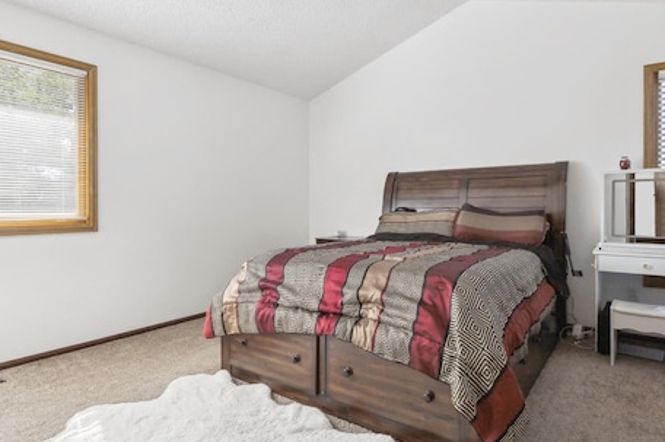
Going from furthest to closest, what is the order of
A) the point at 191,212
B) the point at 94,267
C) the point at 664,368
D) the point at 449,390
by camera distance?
the point at 191,212
the point at 94,267
the point at 664,368
the point at 449,390

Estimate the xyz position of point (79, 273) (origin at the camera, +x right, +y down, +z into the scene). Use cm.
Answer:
(-192, 40, 321)

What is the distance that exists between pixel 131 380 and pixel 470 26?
13.4ft

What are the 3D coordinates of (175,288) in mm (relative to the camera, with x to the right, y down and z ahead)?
(-1440, 614, 3881)

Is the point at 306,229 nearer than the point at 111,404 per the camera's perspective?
No

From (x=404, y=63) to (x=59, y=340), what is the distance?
401 centimetres

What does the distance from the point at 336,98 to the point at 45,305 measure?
141 inches

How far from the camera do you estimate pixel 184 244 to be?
394 centimetres

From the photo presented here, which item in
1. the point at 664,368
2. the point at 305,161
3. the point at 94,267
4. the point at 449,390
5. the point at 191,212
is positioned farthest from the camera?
the point at 305,161

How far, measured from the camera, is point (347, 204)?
16.4 ft

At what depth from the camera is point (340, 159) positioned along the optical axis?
16.6 ft

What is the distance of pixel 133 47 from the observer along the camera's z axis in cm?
354

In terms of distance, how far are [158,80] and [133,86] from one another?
0.79ft

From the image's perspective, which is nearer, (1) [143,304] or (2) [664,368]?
(2) [664,368]

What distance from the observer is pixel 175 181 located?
3856 millimetres

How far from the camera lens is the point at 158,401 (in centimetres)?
221

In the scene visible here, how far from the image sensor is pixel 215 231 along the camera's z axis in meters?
4.22

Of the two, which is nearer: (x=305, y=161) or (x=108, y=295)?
(x=108, y=295)

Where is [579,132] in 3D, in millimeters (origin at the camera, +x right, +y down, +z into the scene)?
(2075, -748, 3590)

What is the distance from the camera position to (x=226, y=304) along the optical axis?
2.49 meters

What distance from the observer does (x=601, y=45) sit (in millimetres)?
3473

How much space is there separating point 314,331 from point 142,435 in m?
0.89

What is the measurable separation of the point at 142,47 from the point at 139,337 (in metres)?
2.42
